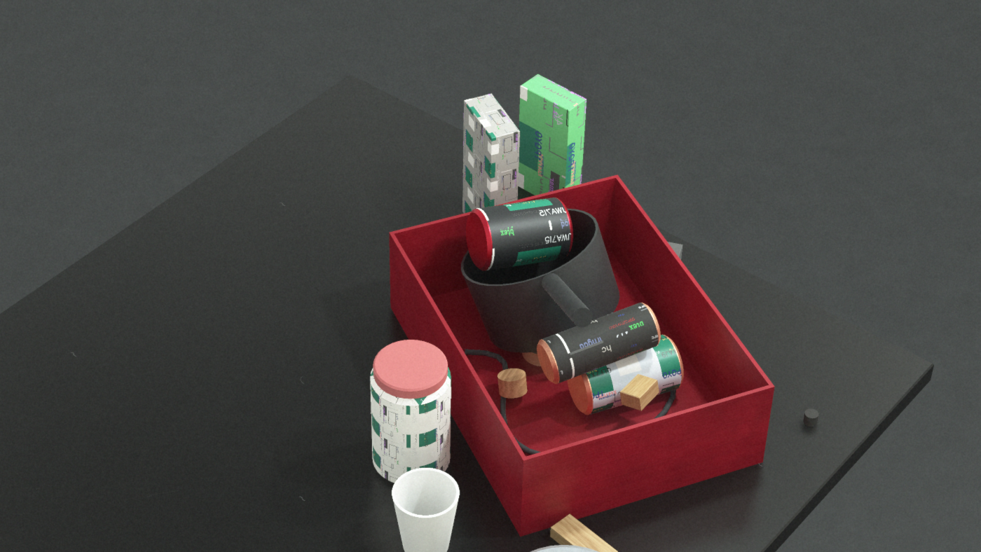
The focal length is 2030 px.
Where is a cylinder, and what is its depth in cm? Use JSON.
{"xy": [512, 383], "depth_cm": 233.7}
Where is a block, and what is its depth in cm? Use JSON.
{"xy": [639, 392], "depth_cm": 228.2}
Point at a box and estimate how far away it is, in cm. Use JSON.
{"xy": [550, 136], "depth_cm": 257.3}
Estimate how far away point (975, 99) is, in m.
4.379
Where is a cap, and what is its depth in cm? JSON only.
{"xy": [811, 417], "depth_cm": 233.8}
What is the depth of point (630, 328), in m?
2.281
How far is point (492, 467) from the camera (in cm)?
224.7
